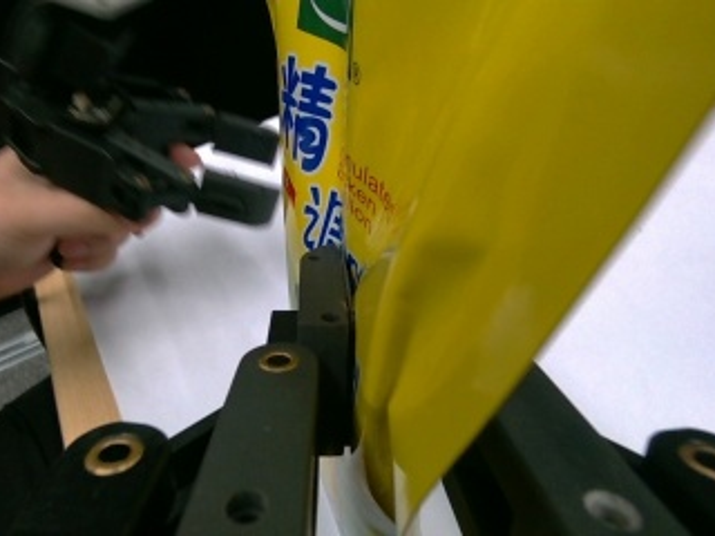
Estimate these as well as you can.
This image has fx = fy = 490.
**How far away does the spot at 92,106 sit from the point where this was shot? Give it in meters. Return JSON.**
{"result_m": 0.223}

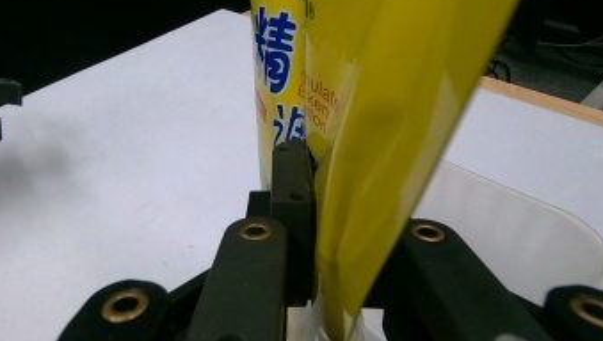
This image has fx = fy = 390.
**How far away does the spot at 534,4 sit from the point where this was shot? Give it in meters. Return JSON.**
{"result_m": 1.428}

